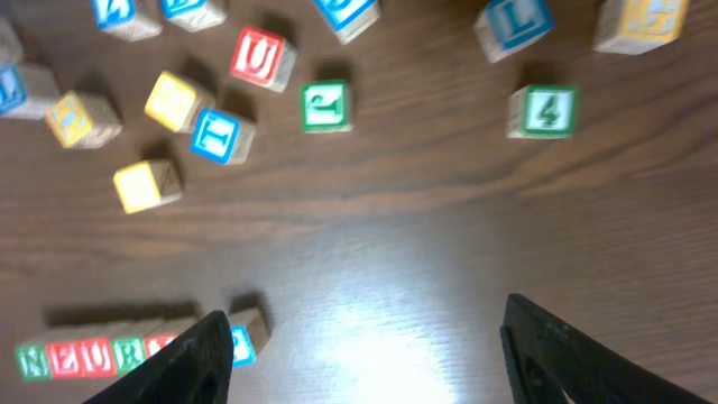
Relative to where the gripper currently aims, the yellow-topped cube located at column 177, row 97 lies 125 mm left and 32 mm up.
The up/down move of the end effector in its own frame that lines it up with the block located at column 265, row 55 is 59 mm up.
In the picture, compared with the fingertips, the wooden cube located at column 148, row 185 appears higher.
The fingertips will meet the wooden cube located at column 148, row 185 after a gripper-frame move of 152 mm left, 29 mm down and 171 mm forward.
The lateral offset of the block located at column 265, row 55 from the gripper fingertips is 61 mm left.
